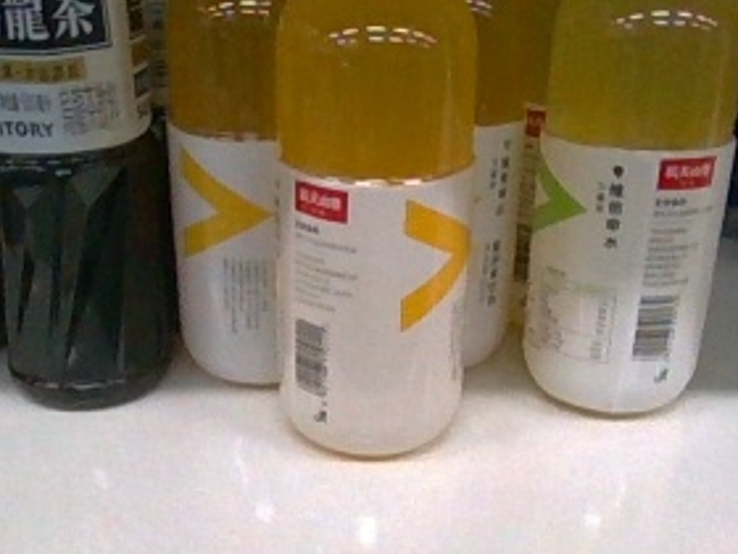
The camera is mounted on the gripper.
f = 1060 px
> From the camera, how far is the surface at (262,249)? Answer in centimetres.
37.5 cm
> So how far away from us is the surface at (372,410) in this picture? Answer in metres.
0.348 m
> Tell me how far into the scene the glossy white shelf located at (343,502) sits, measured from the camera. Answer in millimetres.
339 mm
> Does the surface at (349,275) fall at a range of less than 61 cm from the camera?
yes
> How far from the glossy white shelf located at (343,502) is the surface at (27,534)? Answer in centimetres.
10.2 cm
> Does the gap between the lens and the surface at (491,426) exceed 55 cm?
no
